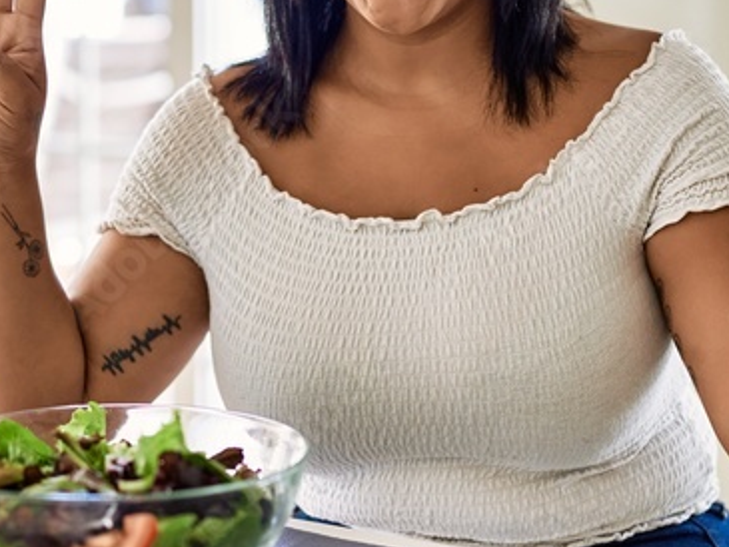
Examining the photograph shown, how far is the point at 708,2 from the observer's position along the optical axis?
2147mm

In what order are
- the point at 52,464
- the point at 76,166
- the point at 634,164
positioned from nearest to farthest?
1. the point at 52,464
2. the point at 634,164
3. the point at 76,166

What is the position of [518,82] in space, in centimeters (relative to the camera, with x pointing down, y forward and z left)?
(-17, 158, -14)

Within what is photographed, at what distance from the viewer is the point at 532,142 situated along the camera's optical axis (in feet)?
5.03

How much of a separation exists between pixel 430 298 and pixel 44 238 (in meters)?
0.36

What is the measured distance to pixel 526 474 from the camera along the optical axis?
1.48 m

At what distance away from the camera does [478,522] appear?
1.46 meters

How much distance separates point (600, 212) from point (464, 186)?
0.13 m

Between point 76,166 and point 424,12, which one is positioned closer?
point 424,12

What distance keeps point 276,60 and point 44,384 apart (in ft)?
1.26

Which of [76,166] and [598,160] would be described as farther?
[76,166]

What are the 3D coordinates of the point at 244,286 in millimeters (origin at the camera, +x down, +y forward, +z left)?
(11, 1551, 107)

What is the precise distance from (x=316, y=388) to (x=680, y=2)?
0.91m

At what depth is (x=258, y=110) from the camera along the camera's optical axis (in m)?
1.64

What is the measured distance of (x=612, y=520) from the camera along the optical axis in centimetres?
149

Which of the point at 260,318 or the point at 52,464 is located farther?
the point at 260,318

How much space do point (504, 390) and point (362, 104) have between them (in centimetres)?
33

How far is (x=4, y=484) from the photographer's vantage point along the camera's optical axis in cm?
103

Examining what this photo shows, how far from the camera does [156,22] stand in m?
3.09

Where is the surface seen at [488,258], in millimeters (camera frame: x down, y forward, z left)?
(-13, 1468, -105)

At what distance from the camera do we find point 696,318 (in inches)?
55.7

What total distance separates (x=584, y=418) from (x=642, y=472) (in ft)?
0.27

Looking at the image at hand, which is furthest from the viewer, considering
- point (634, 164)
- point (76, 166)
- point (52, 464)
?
point (76, 166)
